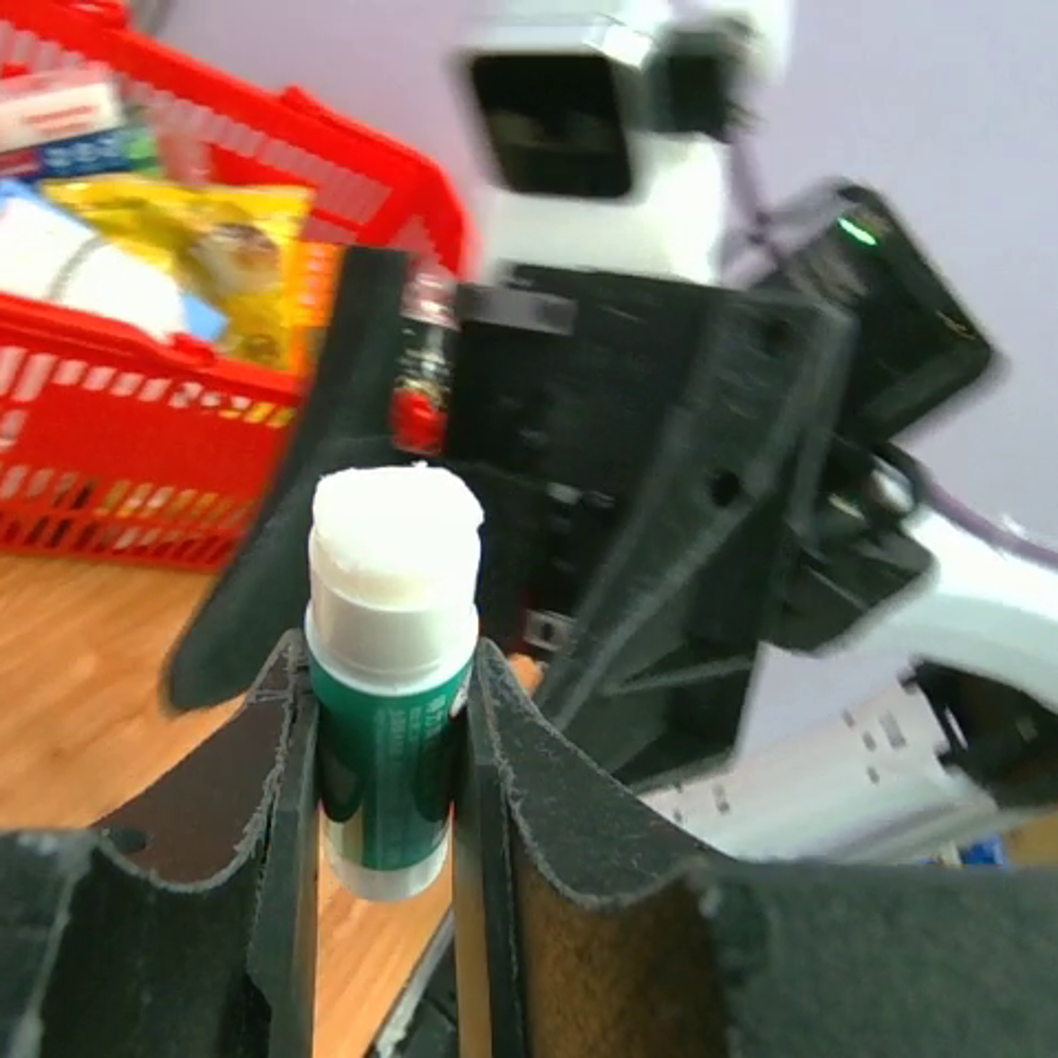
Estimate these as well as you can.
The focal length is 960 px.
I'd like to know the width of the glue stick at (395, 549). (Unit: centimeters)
1.7 centimeters

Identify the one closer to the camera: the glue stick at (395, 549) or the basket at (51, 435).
The glue stick

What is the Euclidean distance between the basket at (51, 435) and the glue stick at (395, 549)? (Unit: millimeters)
481 millimeters

